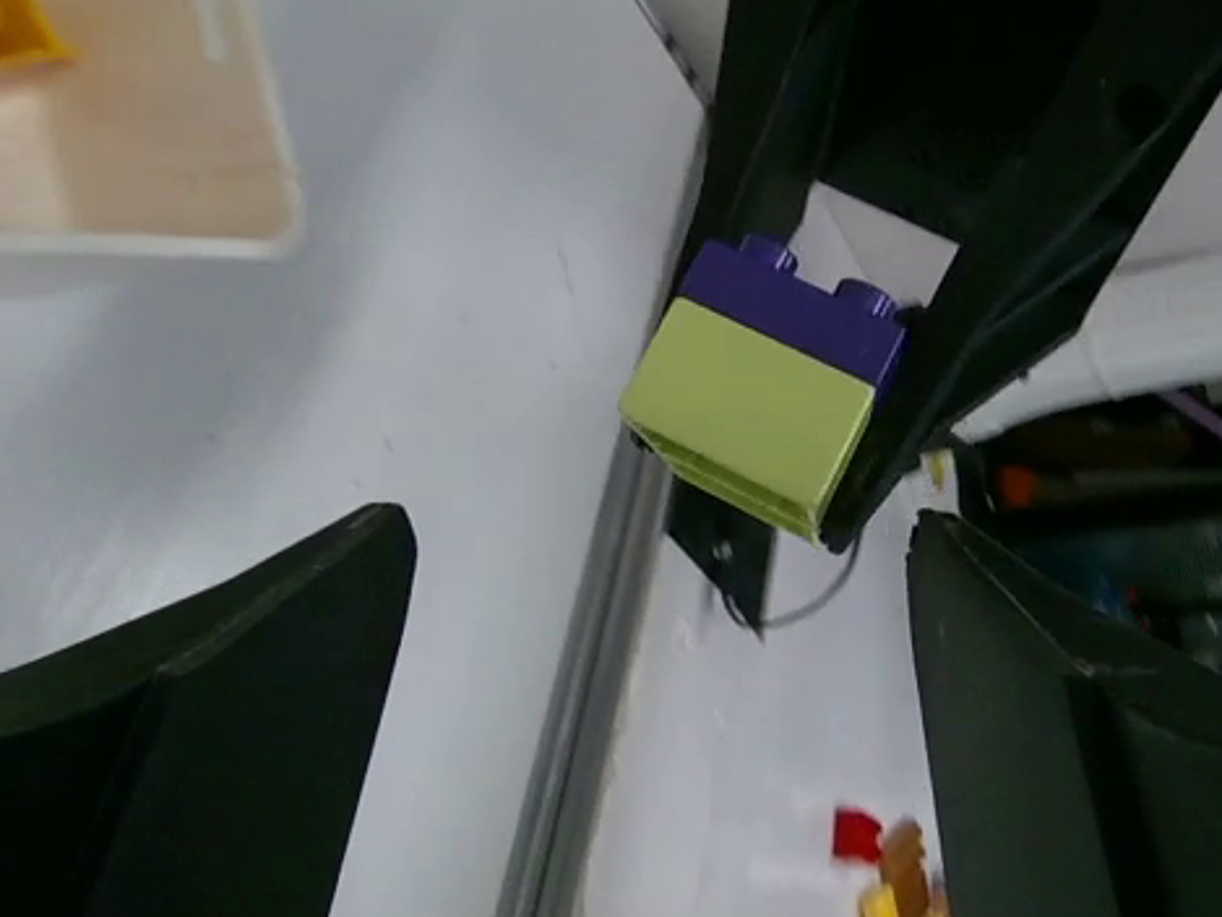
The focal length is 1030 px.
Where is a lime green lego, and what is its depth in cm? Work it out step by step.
Position in the image: (749, 418)
Endpoints: (638, 369), (843, 465)
Apparent span = √((843 - 638)² + (465 - 369)²) = 226 px
Actual span ≈ 3.2 cm
Depth = focal length · actual span / apparent span = 1030 · 3.2 / 226 = 14.6 cm
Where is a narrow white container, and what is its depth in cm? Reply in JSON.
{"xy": [147, 149], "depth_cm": 28.5}
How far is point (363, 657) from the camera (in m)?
0.13
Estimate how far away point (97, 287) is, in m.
0.31
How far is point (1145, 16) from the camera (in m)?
0.14
